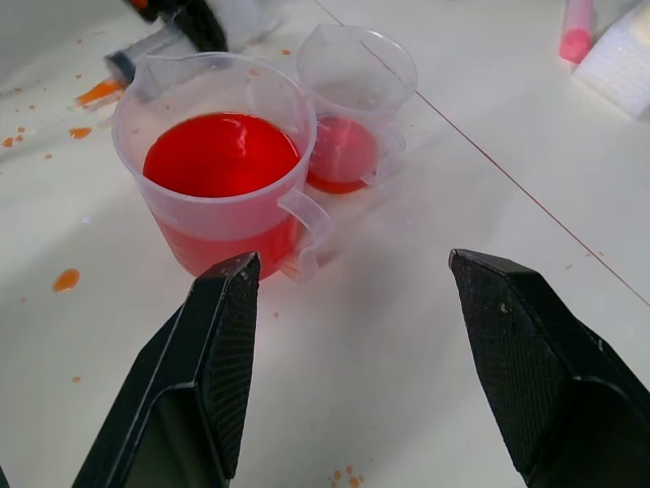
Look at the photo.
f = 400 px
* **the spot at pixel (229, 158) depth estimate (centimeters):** 22.8
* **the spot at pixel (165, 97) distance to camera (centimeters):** 20.9
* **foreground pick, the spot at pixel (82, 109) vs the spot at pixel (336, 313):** spot at pixel (336, 313)
